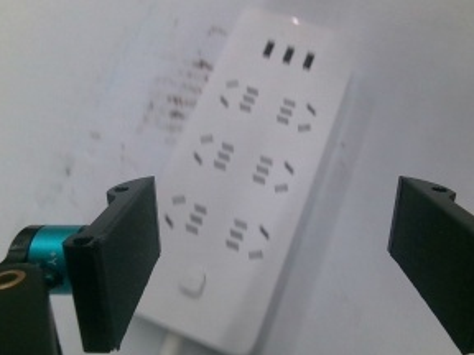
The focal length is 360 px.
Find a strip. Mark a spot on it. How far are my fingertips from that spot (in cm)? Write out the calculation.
Where the fingertips would meet: pixel (274, 220), depth: about 11.4 cm
Strip: pixel (249, 189), depth: about 21.0 cm
Forward = object depth - fingertip depth = 21.0 - 11.4 = 9.6 cm
Right of the fingertips: about -0.6 cm
Down from the fingertips: about -1.2 cm
Straight-line distance = sqrt(forward^2 + right^2 + down^2) = sqrt(9.6^2 + (-0.6)^2 + (-1.2)^2) = 9.7 cm
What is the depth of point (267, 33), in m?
0.242
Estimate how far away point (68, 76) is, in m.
0.273
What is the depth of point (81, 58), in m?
0.277
